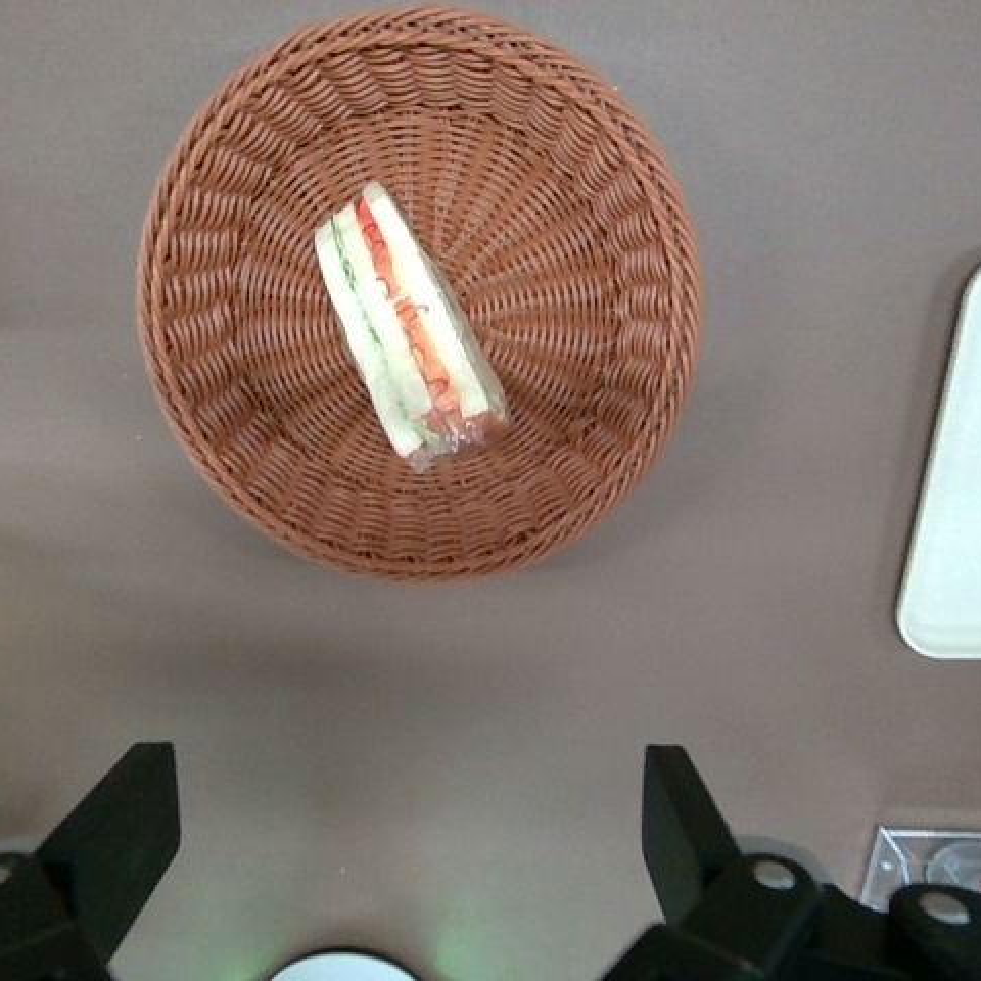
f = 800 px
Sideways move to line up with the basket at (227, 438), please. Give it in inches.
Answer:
left 5.0 in
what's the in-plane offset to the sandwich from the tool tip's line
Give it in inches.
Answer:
left 0.6 in and up 3.8 in
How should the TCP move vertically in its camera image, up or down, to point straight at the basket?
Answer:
up
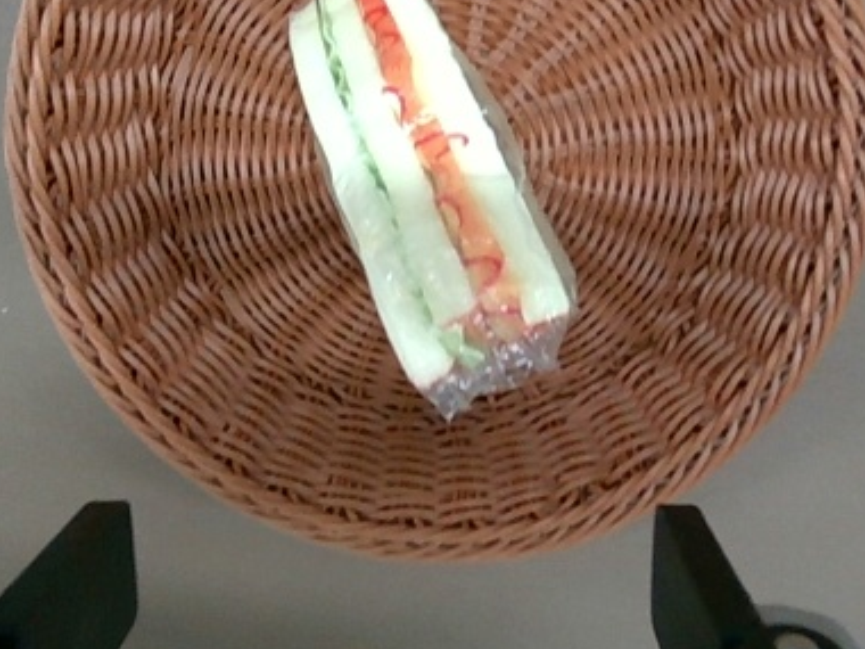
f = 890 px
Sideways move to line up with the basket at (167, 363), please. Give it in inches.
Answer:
left 3.8 in
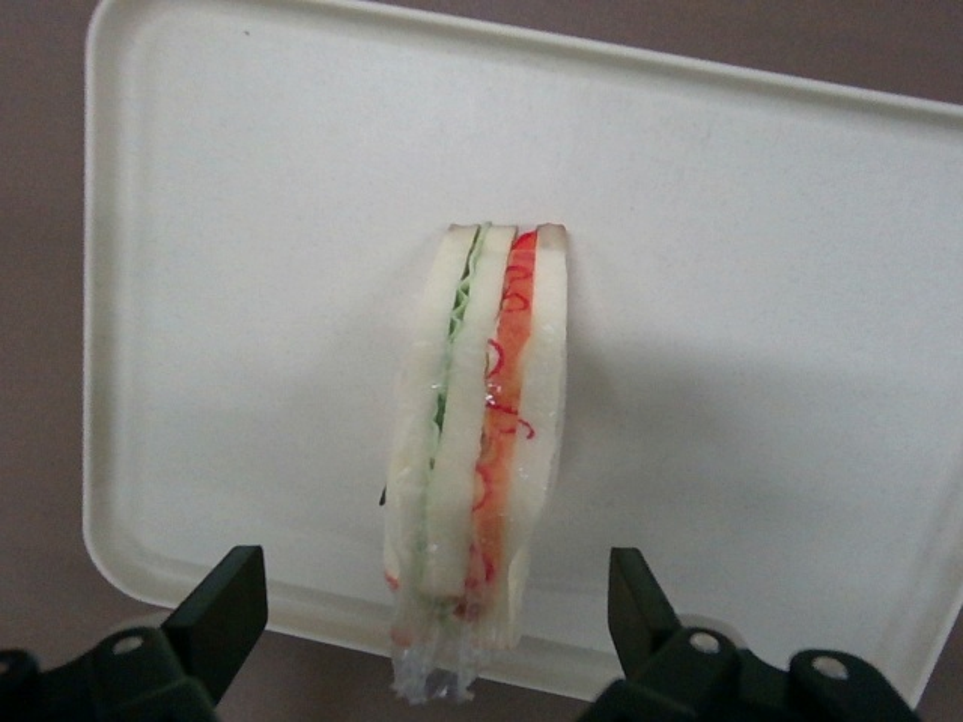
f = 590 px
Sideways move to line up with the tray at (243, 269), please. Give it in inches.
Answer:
left 3.5 in
